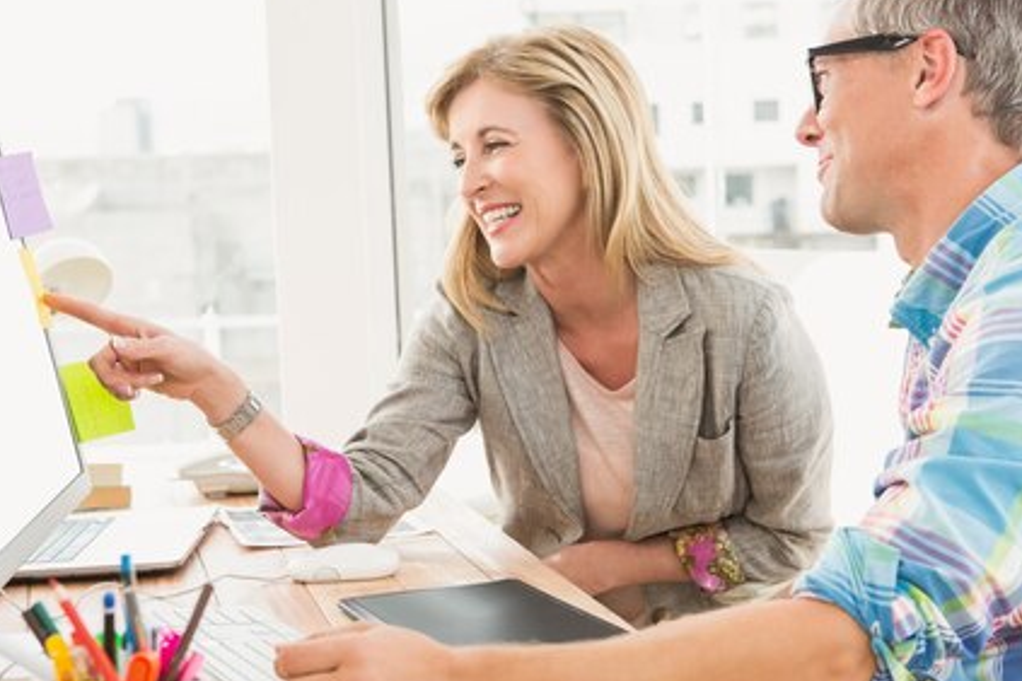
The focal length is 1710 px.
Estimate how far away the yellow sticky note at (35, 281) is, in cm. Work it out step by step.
Edge pixels: (23, 245), (49, 327)
Physical span parallel to the image plane ≈ 8.2 cm
Span in pixels = √((49 − 23)² + (327 − 245)²) = 86 px
Depth = focal length × physical span ÷ span in pixels = 1710 × 8.2 ÷ 86 = 163.0 cm
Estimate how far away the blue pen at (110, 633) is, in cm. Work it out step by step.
Edge pixels: (109, 590), (109, 660)
Physical span parallel to the image plane ≈ 4.0 cm
Span in pixels = 660 − 590 = 70 px
Depth = focal length × physical span ÷ span in pixels = 1710 × 4.0 ÷ 70 = 97.7 cm
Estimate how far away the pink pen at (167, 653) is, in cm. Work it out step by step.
Edge pixels: (170, 629), (168, 680)
Physical span parallel to the image plane ≈ 3.2 cm
Span in pixels = √((170 − 168)² + (680 − 629)²) = 51 px
Depth = focal length × physical span ÷ span in pixels = 1710 × 3.2 ÷ 51 = 107.3 cm
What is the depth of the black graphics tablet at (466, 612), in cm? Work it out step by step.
Edge pixels: (345, 616), (598, 616)
Physical span parallel to the image plane ≈ 23.0 cm
Span in pixels = 598 − 345 = 253 px
Depth = focal length × physical span ÷ span in pixels = 1710 × 23.0 ÷ 253 = 155.5 cm
